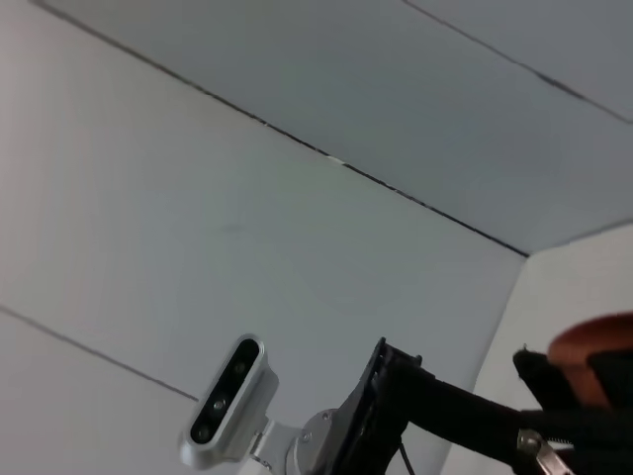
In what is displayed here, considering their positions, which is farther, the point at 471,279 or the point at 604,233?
the point at 471,279

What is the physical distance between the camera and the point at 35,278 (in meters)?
0.851

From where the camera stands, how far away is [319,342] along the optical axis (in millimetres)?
879

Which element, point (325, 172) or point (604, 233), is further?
point (325, 172)

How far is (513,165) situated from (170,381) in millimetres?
544

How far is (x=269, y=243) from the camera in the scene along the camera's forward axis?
2.919ft

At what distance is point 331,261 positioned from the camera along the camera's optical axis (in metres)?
0.897

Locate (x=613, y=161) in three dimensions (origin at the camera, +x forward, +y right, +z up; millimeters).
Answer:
(601, 289, 77)

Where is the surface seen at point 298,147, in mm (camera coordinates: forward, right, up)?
(914, -38, 139)

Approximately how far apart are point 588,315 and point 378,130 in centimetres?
33.2

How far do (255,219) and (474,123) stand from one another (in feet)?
1.214

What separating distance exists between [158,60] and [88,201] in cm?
23.2

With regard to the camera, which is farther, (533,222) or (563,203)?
(533,222)

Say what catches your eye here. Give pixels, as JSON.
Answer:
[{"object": "strap", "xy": [577, 348]}]

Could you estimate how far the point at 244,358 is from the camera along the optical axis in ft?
1.404

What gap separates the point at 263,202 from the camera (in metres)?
0.897

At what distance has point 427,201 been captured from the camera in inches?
35.66

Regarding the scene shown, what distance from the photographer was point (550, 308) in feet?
2.536
